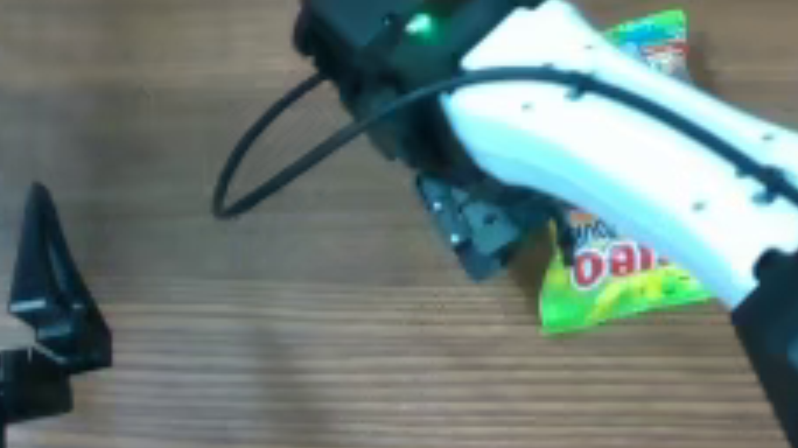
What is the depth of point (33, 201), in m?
0.735
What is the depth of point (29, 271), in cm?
70.4
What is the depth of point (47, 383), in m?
0.711
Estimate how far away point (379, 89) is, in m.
0.650
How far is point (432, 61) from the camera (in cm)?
62.7
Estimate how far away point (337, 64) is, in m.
0.739
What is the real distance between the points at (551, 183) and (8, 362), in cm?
25.2
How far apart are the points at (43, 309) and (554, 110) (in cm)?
25.3
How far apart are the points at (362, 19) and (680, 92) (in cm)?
19.9
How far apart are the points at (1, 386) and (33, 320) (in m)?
0.031
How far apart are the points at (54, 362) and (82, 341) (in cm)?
2.6
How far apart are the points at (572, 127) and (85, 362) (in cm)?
29.0
